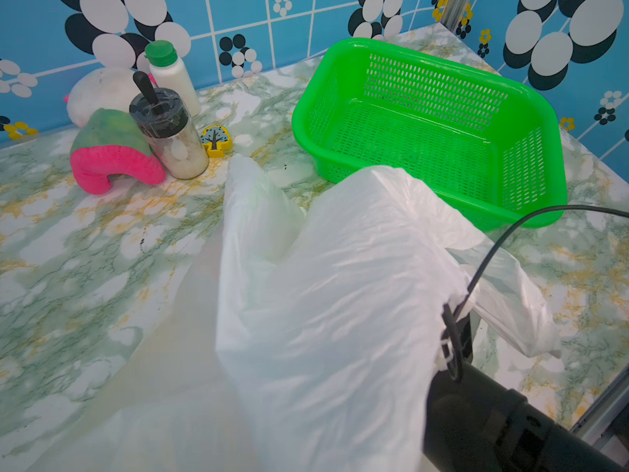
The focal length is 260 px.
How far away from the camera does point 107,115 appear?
37.7 centimetres

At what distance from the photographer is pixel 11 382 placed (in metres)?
0.314

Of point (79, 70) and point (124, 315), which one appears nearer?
point (124, 315)

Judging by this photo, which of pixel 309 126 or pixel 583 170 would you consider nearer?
pixel 309 126

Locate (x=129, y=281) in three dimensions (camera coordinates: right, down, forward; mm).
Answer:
(-242, 55, 361)

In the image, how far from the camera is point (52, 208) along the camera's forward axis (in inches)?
15.67

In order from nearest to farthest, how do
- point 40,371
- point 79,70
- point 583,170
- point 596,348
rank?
point 40,371, point 596,348, point 79,70, point 583,170

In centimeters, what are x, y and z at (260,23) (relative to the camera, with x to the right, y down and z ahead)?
(-10.5, -38.8, 49.8)

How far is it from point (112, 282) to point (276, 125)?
0.339m

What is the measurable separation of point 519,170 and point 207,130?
1.707ft

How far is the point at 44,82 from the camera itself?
1.404ft

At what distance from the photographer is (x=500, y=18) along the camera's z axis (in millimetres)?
589

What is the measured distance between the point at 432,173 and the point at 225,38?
45.3 cm

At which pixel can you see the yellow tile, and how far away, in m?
[216,141], 0.441 m

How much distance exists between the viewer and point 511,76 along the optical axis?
61.5 centimetres

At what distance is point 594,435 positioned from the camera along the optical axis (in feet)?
1.010

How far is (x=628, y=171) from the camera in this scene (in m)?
0.493

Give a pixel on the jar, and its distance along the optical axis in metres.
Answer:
(170, 135), 0.350 metres

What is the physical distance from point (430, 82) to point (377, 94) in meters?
0.095

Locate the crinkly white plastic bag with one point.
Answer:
(323, 306)
